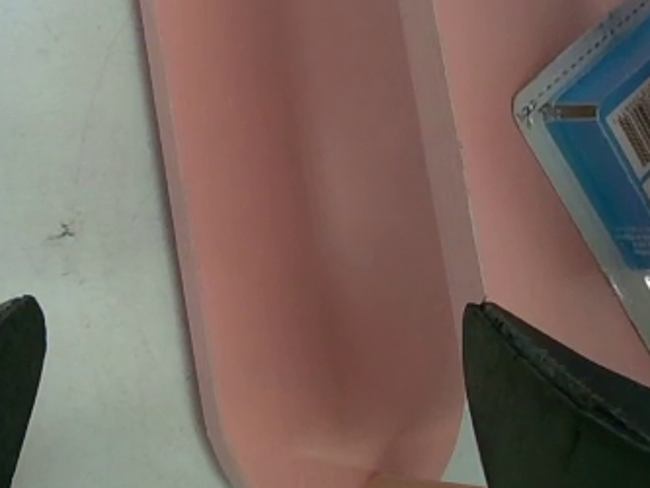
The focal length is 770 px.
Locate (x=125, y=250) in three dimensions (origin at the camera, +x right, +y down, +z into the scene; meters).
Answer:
(-0.098, 0.003, 0.372)

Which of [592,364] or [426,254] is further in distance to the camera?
[426,254]

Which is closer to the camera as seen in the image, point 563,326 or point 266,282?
point 563,326

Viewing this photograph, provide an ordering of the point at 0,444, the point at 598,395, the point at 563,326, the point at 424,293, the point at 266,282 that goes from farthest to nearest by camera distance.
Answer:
1. the point at 424,293
2. the point at 266,282
3. the point at 563,326
4. the point at 0,444
5. the point at 598,395

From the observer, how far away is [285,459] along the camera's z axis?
386 millimetres

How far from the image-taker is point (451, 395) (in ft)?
1.536

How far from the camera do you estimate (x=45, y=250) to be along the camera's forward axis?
347mm

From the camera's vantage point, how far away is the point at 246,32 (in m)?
0.404

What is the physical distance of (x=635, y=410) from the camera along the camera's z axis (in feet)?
0.305

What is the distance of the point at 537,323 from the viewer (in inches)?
10.11

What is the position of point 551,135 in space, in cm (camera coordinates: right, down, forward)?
(7.8, -3.8, 26.9)

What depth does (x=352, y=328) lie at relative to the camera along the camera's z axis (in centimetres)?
42.6

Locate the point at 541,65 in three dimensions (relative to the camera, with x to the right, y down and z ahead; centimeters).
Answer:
(7.7, -6.4, 27.7)

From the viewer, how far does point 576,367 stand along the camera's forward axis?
0.108 metres

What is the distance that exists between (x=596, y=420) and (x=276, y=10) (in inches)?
14.37

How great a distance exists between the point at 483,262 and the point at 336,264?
18.8 cm

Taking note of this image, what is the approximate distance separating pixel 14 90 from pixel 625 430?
0.327 meters

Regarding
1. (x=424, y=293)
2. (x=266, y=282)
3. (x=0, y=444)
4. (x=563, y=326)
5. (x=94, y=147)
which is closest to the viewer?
(x=0, y=444)

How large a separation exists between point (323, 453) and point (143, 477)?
0.306ft

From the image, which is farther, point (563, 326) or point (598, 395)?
point (563, 326)

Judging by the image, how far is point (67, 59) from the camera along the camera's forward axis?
0.364 m

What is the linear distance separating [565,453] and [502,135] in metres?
0.171

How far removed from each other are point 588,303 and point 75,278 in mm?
224
